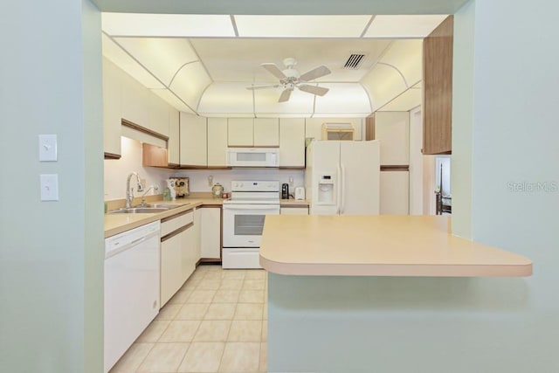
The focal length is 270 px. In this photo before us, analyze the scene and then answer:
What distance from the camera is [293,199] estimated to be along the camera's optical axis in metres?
3.94

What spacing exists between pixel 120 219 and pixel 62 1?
1283 mm

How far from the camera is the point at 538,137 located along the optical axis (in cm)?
108

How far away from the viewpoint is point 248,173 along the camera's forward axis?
4.12 meters

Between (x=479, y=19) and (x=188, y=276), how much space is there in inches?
124

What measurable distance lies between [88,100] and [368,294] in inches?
55.0

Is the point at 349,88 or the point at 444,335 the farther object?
the point at 349,88

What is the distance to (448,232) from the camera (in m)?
1.26

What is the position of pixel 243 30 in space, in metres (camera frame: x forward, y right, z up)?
(1.80, -0.25, 1.06)

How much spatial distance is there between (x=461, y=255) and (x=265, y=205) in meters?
2.68

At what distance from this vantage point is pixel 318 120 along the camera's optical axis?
150 inches

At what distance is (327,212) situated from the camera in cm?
320

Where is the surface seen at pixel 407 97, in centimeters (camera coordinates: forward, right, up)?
(294, 141, 98)

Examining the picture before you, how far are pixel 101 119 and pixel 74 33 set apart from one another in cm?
34

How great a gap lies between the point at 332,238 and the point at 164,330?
5.71 ft

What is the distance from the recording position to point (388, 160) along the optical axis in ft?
11.4

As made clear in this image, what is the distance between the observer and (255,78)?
135 inches

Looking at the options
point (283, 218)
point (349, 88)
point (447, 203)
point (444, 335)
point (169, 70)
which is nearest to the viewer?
point (444, 335)

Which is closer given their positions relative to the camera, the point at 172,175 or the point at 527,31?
the point at 527,31

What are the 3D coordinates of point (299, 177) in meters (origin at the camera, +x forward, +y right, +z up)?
(4.14, 0.31, 0.14)

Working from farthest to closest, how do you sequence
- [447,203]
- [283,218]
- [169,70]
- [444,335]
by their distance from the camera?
[447,203] → [169,70] → [283,218] → [444,335]

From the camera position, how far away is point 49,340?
3.64 ft
